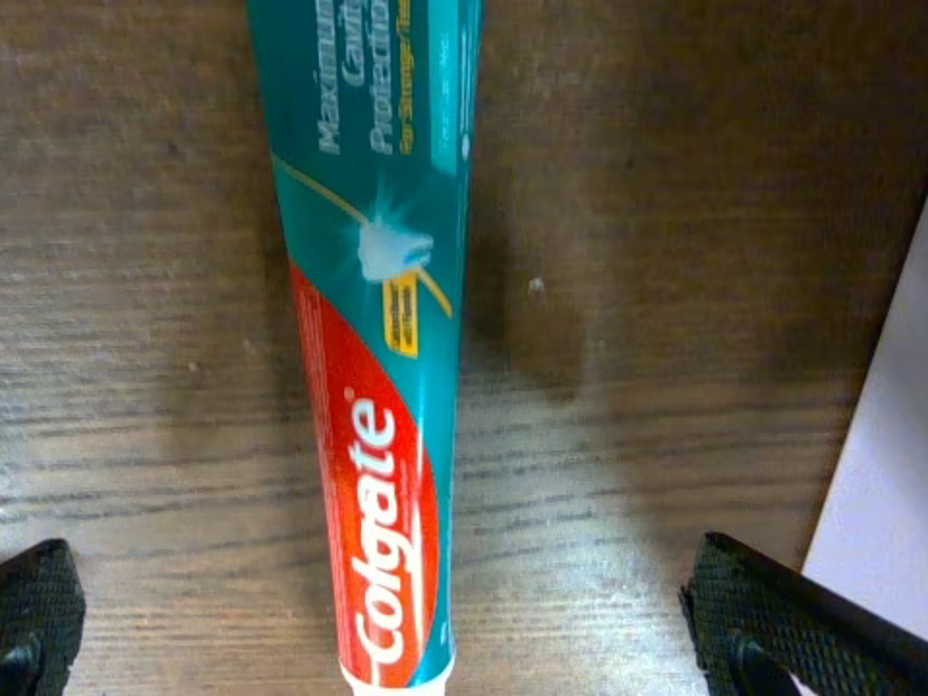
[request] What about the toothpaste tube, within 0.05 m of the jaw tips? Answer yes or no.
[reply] No.
